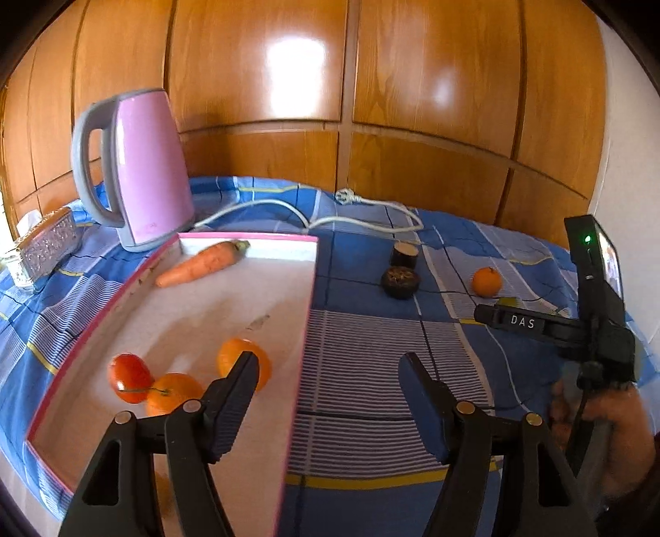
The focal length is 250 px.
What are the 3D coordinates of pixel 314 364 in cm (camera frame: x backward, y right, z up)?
(-18.6, -1.0, -5.8)

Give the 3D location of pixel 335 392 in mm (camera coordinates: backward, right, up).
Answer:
(-167, 6, -73)

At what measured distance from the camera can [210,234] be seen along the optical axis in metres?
0.286

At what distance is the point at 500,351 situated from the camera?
20.4cm

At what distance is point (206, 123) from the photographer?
1.300 ft

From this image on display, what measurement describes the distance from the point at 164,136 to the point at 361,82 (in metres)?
0.353

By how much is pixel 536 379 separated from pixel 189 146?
0.685 m

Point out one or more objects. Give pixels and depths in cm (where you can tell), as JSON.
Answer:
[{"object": "pink kettle", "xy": [144, 174], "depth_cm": 25.5}, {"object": "carrot", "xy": [198, 264], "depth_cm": 24.6}, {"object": "patterned tissue box", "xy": [50, 244]}, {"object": "red tomato", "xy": [130, 378], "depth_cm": 10.9}]

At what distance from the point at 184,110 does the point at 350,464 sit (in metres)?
0.624

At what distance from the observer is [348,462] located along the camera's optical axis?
0.125m

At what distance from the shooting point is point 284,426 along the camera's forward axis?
0.457ft

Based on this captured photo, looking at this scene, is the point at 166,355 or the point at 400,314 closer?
the point at 166,355

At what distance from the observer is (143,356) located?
0.166m

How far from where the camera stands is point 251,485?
105 mm

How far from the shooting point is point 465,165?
437mm

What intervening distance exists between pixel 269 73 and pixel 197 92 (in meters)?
0.156

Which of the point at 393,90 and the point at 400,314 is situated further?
the point at 393,90

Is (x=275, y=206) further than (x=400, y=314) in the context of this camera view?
Yes
